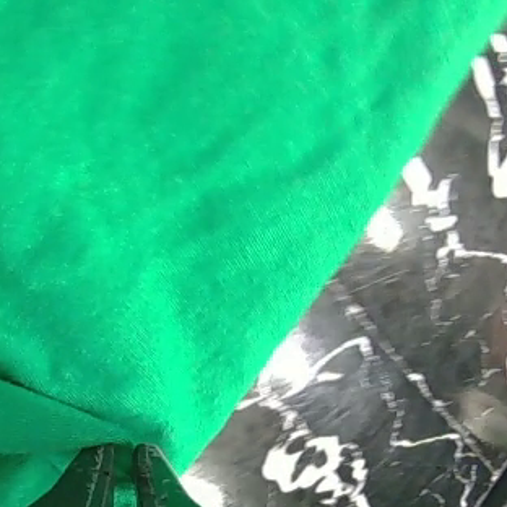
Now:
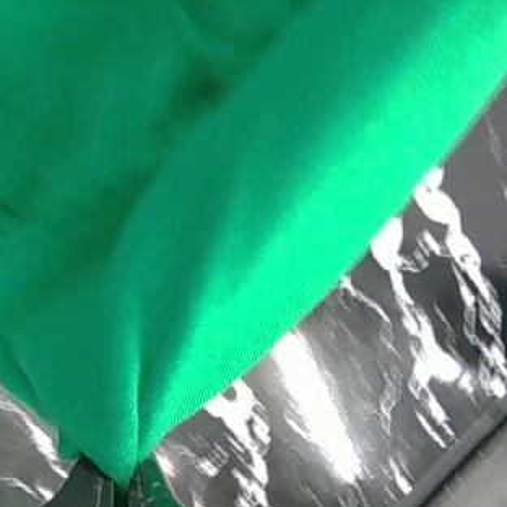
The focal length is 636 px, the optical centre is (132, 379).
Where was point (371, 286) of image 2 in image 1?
[488, 233]
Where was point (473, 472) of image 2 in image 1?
out of view
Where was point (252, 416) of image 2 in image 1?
[345, 467]
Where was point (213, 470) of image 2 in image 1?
out of view
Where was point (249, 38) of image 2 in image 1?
out of view
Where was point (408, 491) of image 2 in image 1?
out of view
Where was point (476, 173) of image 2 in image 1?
out of view
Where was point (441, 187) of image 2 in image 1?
out of view
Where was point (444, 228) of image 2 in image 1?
out of view
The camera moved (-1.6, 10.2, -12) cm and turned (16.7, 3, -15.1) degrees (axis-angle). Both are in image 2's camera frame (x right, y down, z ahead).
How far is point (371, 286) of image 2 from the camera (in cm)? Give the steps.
Same point in image 1: (488, 233)
Lens distortion: small
Without the rotation = (488, 233) rotated by (-16.7, -3, 15.1) degrees = (445, 510)
Disparity in y = 510 - 286 = 224 px
Pixels from centre = 510 - 379 = 131 px
Depth = (focal length × move down - pixels from centre × move ahead) / disparity = (636 × 10.2 - 131 × (-12)) / 224 = (6487.2 - (-1572)) / 224 = 8059.2 / 224 = 36.0 cm
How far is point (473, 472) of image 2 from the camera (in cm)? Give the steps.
Same point in image 1: out of view, so can't triangulate
Estimated depth ≈ 48.4 cm
